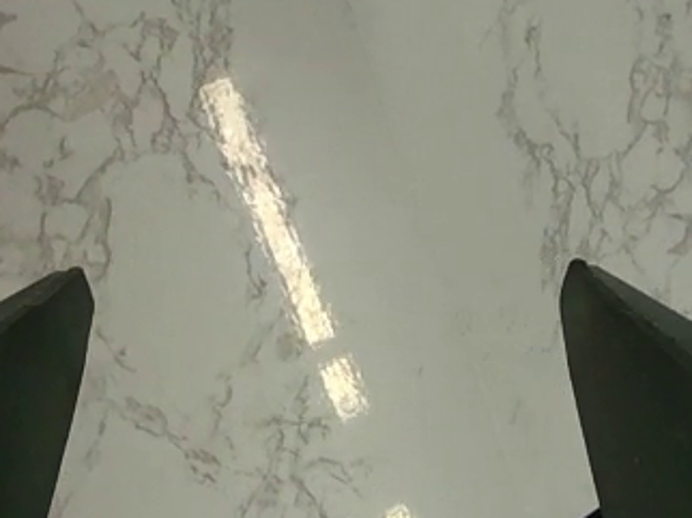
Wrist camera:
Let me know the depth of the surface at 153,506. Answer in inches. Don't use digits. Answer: fourteen inches
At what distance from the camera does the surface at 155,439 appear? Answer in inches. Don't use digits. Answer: fourteen inches
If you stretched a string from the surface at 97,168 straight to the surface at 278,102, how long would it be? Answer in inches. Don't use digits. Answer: three inches
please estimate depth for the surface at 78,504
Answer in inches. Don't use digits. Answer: fourteen inches
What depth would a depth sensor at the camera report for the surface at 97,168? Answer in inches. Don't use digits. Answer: thirteen inches
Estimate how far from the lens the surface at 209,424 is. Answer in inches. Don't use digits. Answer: fourteen inches
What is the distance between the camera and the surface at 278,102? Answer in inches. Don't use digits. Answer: fourteen inches
